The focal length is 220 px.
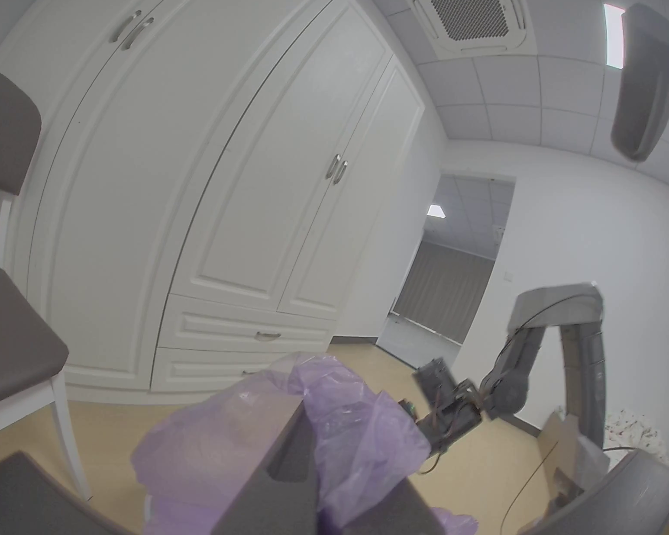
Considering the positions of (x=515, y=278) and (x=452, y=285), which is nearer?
(x=515, y=278)

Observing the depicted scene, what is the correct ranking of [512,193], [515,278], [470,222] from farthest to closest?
[470,222], [512,193], [515,278]

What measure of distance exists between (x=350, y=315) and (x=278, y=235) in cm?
159.4

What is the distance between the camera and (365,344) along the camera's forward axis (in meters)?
2.595

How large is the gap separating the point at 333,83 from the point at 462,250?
570.0cm

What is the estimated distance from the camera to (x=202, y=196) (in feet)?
1.793

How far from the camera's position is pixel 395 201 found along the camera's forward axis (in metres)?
2.163

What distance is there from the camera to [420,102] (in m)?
1.086

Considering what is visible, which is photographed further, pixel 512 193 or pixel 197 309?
pixel 512 193

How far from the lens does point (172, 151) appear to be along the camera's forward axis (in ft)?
1.494

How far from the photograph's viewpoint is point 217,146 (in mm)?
531

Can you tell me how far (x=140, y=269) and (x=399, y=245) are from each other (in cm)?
235.1

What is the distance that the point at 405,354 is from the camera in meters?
2.844

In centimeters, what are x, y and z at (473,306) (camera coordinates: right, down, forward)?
(322.8, 87.5, 469.6)

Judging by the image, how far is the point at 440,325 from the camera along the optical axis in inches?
190.18

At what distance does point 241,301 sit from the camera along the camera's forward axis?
72.3 cm

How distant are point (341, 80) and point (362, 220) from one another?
605mm

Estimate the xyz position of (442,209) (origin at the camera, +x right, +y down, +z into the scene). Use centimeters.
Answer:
(243.2, -131.7, 472.8)

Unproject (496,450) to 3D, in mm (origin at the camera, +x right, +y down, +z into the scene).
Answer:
(1177, 1282, 1082)

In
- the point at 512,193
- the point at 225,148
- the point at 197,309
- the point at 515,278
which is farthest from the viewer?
the point at 512,193

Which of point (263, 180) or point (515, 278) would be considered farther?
point (515, 278)

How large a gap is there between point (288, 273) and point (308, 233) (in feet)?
0.565

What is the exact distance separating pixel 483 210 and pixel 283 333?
14.572ft
